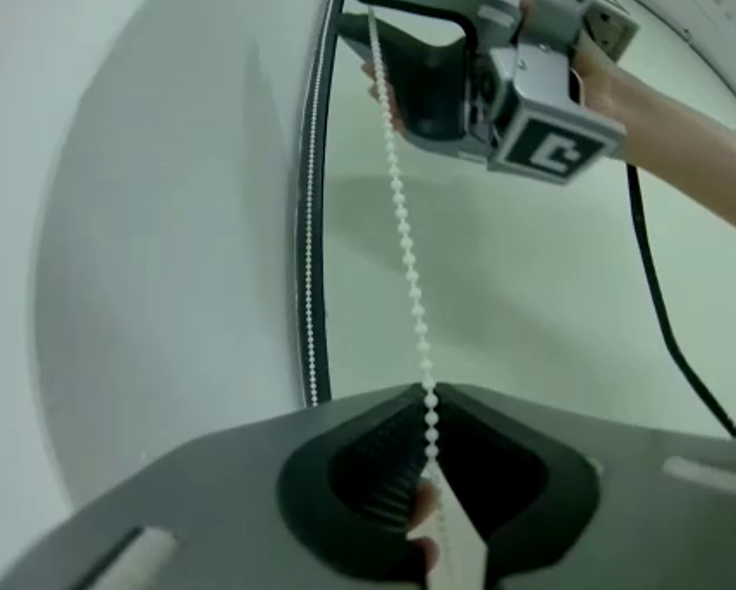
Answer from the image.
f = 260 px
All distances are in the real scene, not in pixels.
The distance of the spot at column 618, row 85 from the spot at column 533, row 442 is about 19.2 cm.
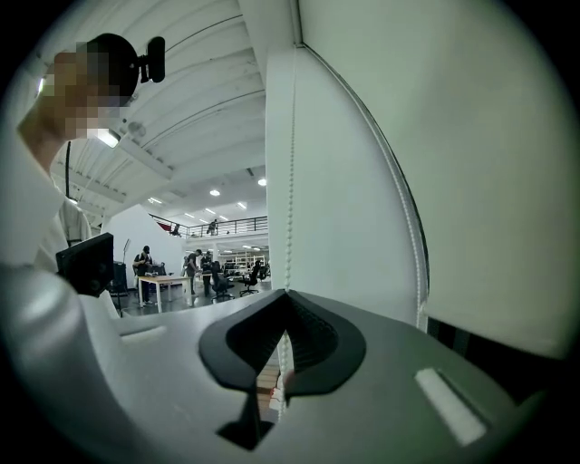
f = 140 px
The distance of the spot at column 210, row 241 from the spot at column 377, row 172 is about 547.4 cm.
